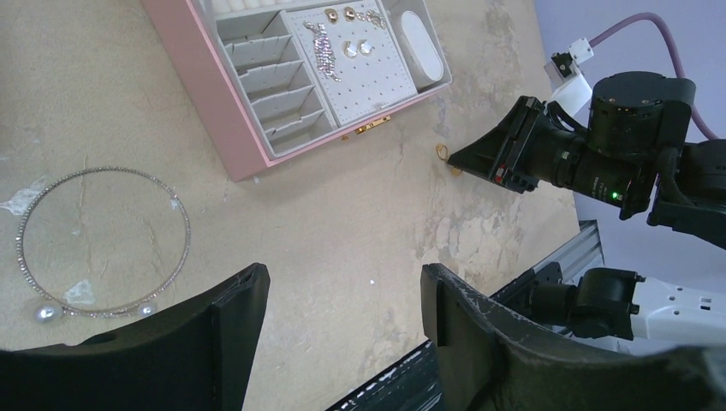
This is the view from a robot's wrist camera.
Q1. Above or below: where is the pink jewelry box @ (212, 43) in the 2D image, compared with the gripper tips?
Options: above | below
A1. above

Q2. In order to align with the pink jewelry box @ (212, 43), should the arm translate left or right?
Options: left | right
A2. left

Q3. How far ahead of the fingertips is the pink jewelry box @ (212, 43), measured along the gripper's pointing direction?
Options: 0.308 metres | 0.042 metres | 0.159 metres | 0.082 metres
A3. 0.159 metres

